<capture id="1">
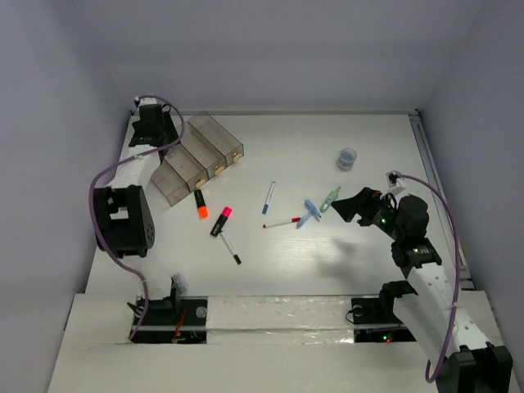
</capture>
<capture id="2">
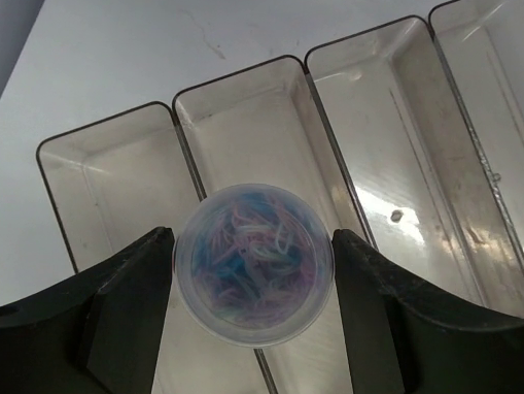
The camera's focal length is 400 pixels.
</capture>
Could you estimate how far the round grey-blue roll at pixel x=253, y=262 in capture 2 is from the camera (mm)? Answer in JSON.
{"answer_mm": 140}

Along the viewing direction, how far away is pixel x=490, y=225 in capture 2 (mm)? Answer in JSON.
{"answer_mm": 242}

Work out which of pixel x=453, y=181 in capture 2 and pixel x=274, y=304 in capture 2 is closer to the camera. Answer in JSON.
{"answer": "pixel x=274, y=304 in capture 2"}

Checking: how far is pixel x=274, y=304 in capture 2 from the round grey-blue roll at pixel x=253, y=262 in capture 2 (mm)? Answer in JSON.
{"answer_mm": 16}

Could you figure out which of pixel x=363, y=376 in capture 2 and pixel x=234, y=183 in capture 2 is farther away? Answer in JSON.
{"answer": "pixel x=234, y=183 in capture 2"}

